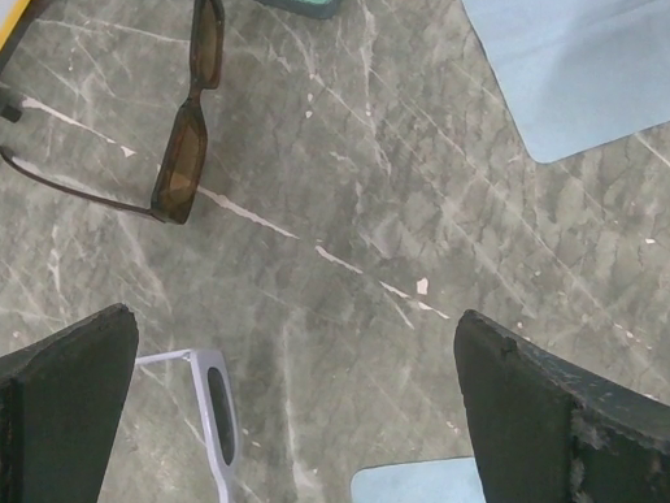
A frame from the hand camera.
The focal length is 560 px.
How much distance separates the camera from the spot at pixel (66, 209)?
That's 0.349m.
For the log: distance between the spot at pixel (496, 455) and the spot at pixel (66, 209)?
0.317m or so.
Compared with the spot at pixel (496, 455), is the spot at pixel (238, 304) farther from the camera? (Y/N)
Y
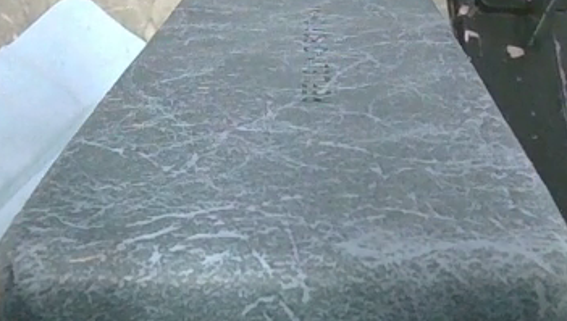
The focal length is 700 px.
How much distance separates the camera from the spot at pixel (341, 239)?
That's 0.075m.
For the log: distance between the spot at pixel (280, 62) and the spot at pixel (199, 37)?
0.021m or so.
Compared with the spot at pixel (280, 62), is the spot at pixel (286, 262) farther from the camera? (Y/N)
N
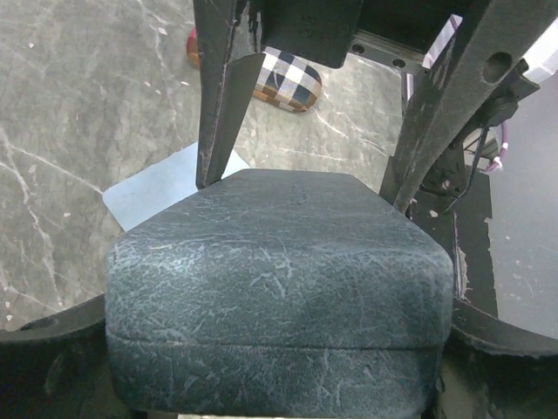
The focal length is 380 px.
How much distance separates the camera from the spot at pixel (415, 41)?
That's 0.160m.
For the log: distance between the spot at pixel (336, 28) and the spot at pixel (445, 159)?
0.371m or so.
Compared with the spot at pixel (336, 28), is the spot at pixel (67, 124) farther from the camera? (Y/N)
Y
